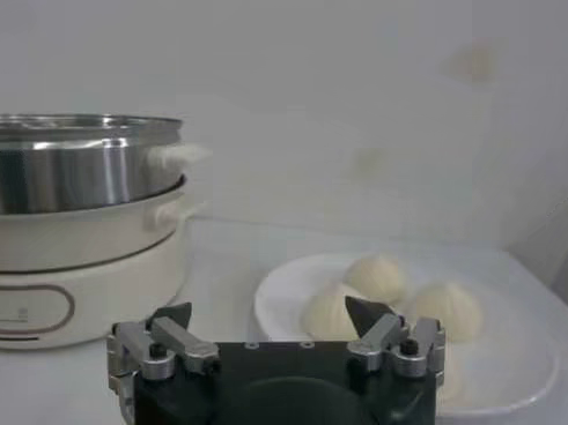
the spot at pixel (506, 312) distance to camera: 470mm
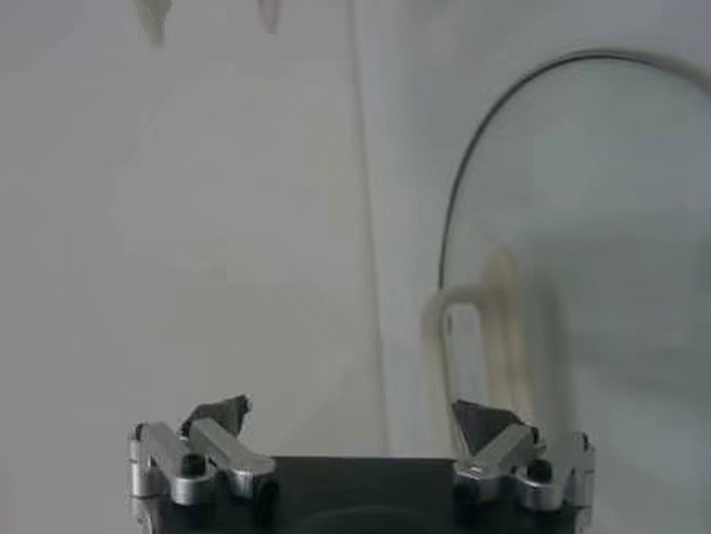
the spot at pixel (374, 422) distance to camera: 609mm
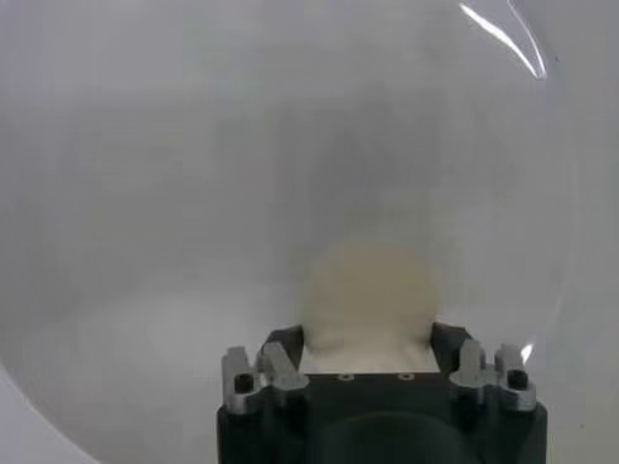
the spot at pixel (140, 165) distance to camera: 214mm
